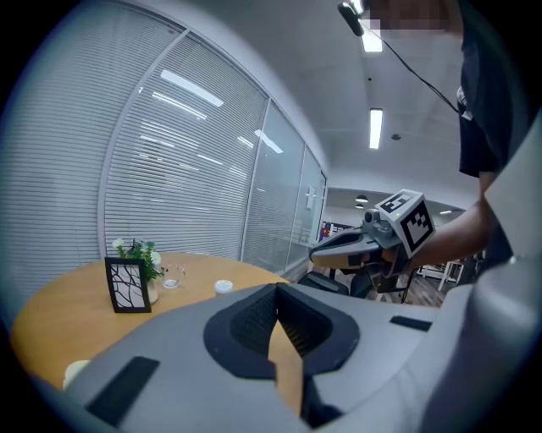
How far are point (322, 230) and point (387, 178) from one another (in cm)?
322.0

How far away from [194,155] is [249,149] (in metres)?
0.552

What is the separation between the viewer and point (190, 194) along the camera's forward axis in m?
0.800

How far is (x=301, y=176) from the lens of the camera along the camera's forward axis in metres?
2.152

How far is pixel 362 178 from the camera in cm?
322.7

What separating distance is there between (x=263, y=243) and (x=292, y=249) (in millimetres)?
935

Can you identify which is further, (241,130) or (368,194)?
(368,194)

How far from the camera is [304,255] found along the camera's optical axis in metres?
2.966

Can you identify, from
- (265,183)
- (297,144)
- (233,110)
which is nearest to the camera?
(233,110)

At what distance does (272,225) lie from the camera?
1656mm

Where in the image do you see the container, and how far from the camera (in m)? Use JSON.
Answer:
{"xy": [223, 287], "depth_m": 0.348}

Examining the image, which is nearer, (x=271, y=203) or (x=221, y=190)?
(x=221, y=190)

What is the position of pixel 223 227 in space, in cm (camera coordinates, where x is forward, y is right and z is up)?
(106.3, -42.6, -8.9)

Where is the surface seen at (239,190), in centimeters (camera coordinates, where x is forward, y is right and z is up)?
(114.7, -30.6, 25.1)

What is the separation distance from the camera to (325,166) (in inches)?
130.44

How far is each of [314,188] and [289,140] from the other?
1437mm

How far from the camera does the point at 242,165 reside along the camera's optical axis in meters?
1.124

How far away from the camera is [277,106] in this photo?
1312 mm
